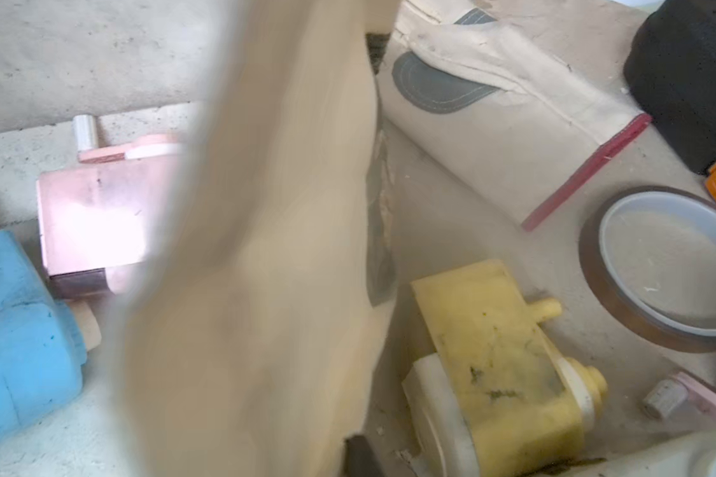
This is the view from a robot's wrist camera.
Which half, top or bottom, does the pink sharpener occupy after the frame is given a three-quarter turn anticlockwise? top
From the camera's view, to catch the brown tape roll before it topples sideways into the pink sharpener, put the support on its right or left side? left
Looking at this photo's reflection in a mirror, which side of the picture is the brown tape roll on, right or left? left
